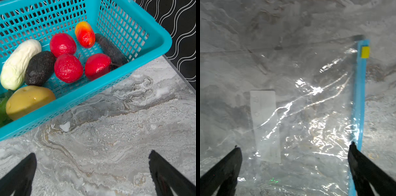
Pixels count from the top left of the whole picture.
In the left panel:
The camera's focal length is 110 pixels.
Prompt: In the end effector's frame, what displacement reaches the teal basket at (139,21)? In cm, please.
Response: Right 9.0 cm; up 10.5 cm; forward 18.9 cm.

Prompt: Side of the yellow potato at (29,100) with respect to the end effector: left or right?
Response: Left.

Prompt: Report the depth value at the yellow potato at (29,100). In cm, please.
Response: Around 19.7 cm.

